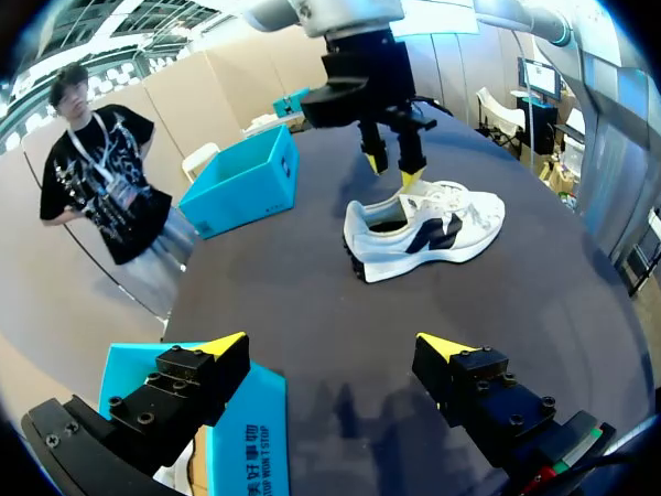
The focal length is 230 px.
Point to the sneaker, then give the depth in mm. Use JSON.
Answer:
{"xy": [422, 227], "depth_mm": 301}

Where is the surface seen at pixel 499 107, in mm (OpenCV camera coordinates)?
(1592, -1333, 1461)

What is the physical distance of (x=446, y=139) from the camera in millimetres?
619

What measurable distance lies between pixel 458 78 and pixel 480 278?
236.2 cm

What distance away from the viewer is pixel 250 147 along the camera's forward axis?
2.573 feet

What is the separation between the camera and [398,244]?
0.314m

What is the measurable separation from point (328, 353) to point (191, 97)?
2791 mm

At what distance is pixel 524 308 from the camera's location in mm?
244

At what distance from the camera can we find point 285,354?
32.2cm

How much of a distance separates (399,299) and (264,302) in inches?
9.17

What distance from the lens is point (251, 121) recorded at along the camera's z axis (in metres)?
2.310

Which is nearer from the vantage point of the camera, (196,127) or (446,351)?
(446,351)

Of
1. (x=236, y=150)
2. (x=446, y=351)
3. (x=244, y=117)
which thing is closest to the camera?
(x=446, y=351)

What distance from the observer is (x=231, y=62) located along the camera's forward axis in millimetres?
1771

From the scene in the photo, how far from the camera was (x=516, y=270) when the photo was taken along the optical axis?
11.27 inches

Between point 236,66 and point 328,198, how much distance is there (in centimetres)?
245.9

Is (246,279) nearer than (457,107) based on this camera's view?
Yes

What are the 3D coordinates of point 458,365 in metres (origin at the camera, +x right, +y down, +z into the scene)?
(0.045, 0.041, 0.065)
